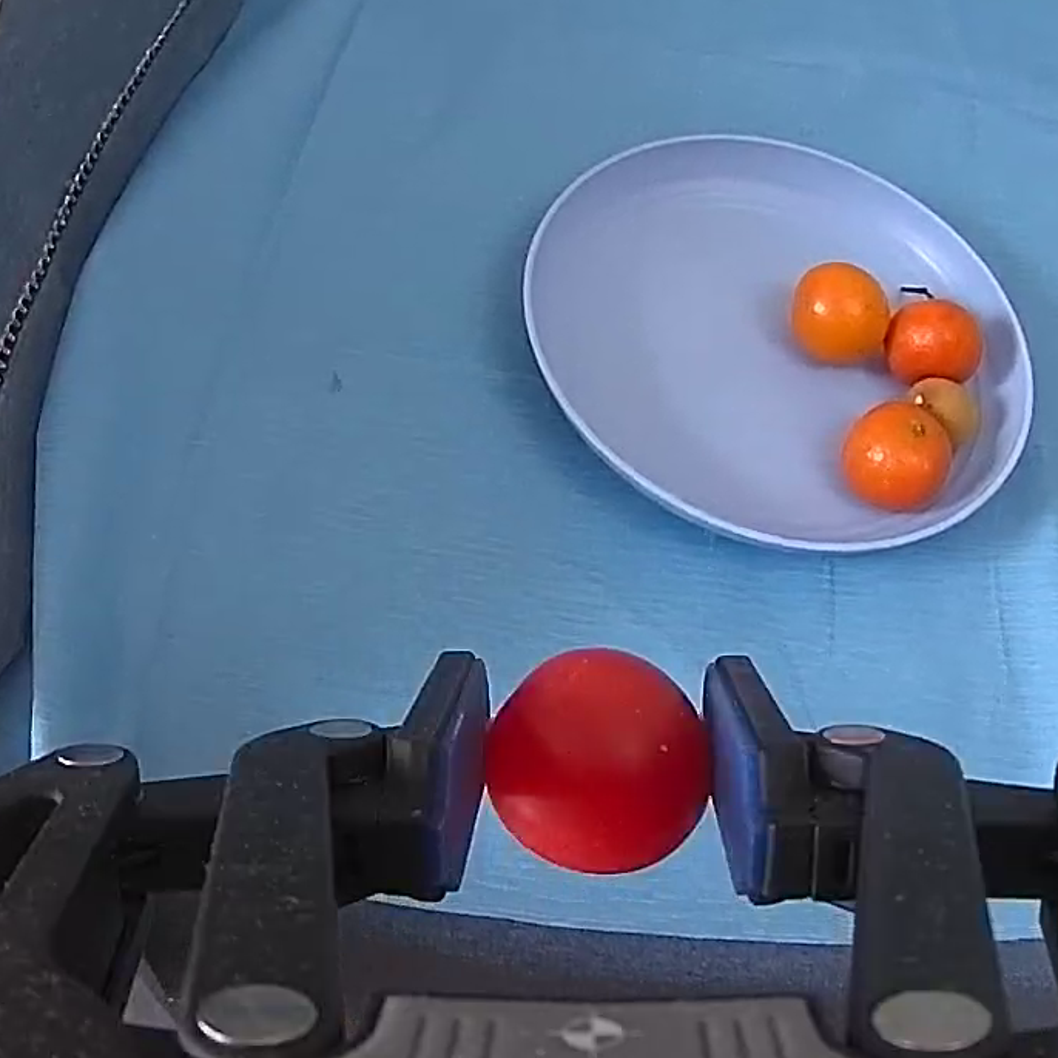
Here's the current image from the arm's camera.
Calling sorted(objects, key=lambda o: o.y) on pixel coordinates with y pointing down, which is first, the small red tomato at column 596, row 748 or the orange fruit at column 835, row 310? the orange fruit
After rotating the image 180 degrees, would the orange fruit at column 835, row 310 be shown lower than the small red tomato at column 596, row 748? yes
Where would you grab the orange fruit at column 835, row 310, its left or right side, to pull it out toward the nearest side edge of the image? right
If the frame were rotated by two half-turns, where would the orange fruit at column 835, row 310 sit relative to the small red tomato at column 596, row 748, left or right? right
